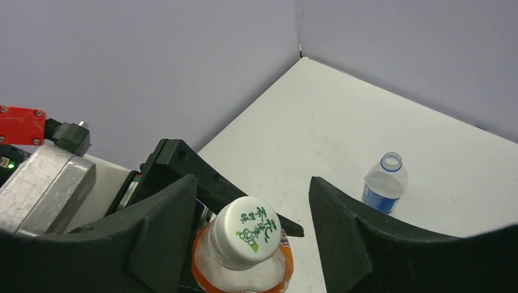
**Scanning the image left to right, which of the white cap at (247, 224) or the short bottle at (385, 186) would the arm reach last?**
the short bottle

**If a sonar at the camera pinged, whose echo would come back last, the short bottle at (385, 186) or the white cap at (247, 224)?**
the short bottle

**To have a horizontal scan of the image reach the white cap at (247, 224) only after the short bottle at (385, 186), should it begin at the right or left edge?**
right

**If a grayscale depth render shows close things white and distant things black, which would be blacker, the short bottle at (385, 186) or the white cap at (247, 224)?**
the short bottle

